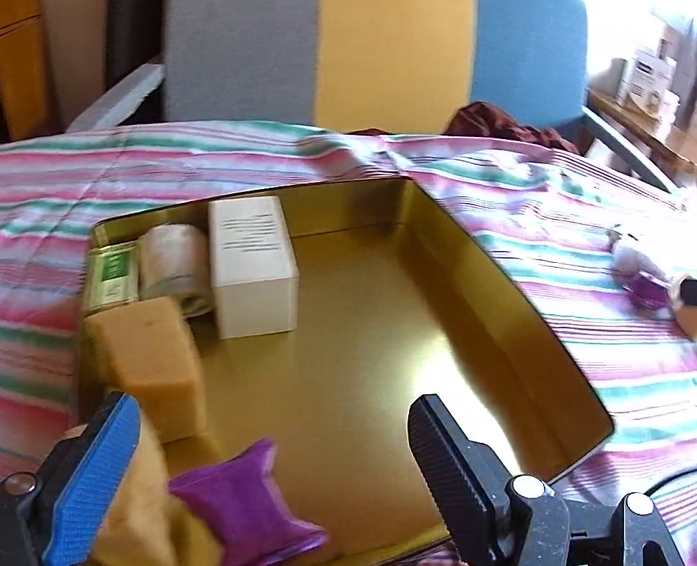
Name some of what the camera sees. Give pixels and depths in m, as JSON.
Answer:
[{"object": "white box", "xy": [254, 263], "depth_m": 0.267}, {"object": "purple pouch", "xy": [247, 504], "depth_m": 0.167}, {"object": "green packet", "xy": [113, 275], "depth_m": 0.272}, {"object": "gold tray", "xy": [505, 281], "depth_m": 0.290}]

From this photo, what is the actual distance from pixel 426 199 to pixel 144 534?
31.9 cm

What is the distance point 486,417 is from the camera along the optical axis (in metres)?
0.262

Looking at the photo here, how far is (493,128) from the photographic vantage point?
75.2cm

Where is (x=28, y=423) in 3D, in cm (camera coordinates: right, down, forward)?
(-19.9, 9.3, 20.5)

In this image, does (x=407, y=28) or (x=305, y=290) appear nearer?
(x=305, y=290)

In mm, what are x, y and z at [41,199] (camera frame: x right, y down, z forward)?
(-341, -96, 385)

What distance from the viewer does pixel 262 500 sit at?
6.68 inches

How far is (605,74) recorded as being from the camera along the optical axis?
4.056 ft

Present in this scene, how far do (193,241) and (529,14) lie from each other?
107.0cm

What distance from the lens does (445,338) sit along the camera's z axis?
0.309 meters

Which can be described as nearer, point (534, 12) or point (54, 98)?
point (534, 12)

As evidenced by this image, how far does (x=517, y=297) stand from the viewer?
27.9cm

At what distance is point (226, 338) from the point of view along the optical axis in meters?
0.282

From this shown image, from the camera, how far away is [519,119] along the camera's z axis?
101.1 centimetres

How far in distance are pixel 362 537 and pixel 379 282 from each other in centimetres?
19.9

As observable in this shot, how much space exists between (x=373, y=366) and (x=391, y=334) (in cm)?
3.2

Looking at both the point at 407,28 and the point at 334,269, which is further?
the point at 407,28
